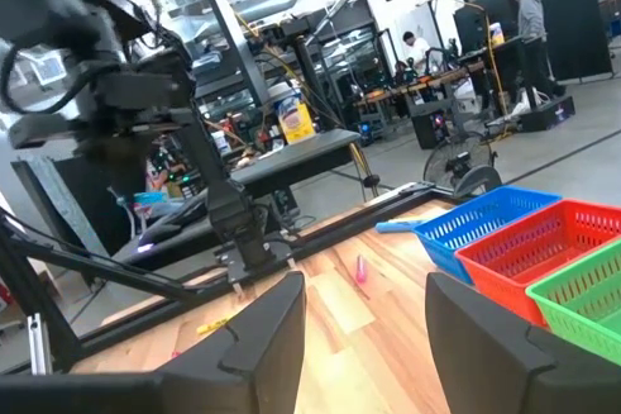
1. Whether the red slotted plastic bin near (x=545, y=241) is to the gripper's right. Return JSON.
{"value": true}
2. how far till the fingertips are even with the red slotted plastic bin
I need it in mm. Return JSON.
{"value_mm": 329}
